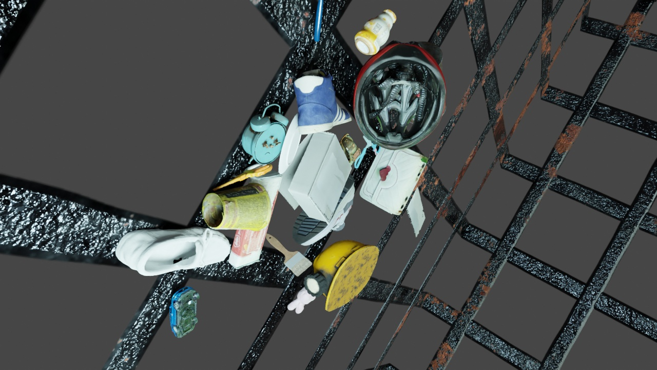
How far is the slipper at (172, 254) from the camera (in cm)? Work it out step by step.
Edge pixels: (115, 254), (230, 249)
Actual size across the view: about 21.5 cm
Size in the image = sqrt((230 - 115)^2 + (254 - 249)^2) = 115 px
Focal length: about 470 px
Depth = focal length * actual size / size in the image = 470 * 21.5 / 115 = 87.9 cm
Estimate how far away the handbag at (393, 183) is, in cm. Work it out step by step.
Edge pixels: (408, 148), (378, 207)
Actual size across the view: about 20.0 cm
Size in the image = sqrt((408 - 378)^2 + (207 - 148)^2) = 66 px
Depth = focal length * actual size / size in the image = 470 * 20.0 / 66 = 142.4 cm
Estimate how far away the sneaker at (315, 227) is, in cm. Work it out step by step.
Edge pixels: (292, 236), (355, 190)
Actual size across the view: about 20.8 cm
Size in the image = sqrt((355 - 292)^2 + (236 - 190)^2) = 78 px
Depth = focal length * actual size / size in the image = 470 * 20.8 / 78 = 125.3 cm
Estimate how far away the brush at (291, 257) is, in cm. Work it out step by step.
Edge pixels: (267, 233), (304, 271)
Actual size across the view: about 12.3 cm
Size in the image = sqrt((304 - 267)^2 + (271 - 233)^2) = 53 px
Depth = focal length * actual size / size in the image = 470 * 12.3 / 53 = 109.1 cm
